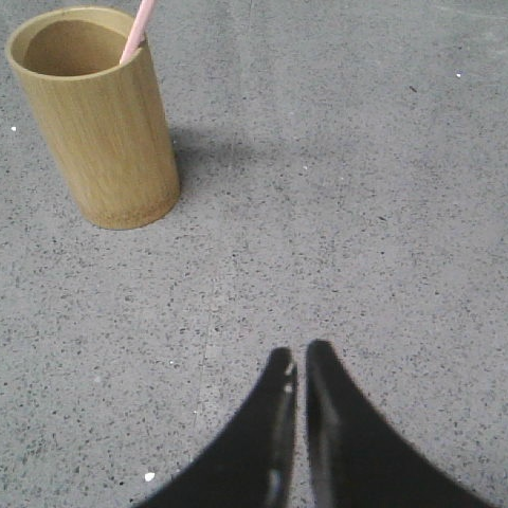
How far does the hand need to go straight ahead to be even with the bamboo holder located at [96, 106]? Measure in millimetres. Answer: I'd say 210 millimetres.
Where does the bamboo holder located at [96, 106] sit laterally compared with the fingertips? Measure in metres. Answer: My estimate is 0.116 metres to the left.
